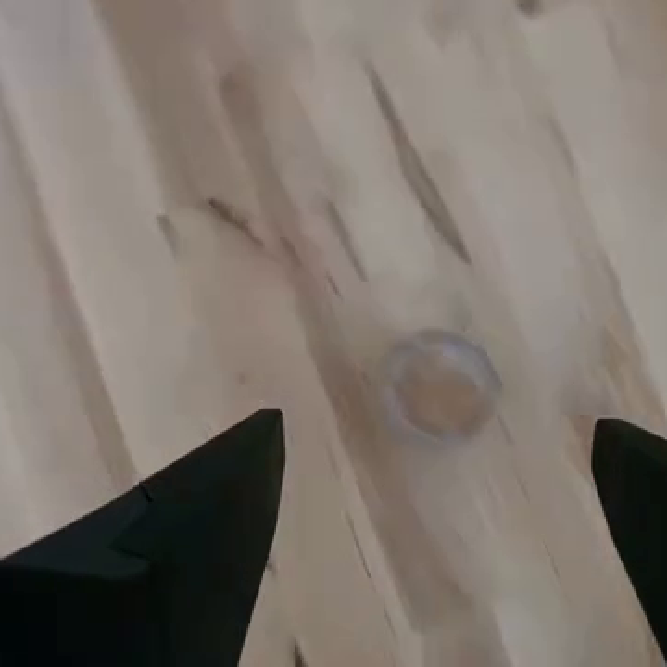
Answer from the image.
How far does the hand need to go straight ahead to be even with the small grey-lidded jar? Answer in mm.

140 mm

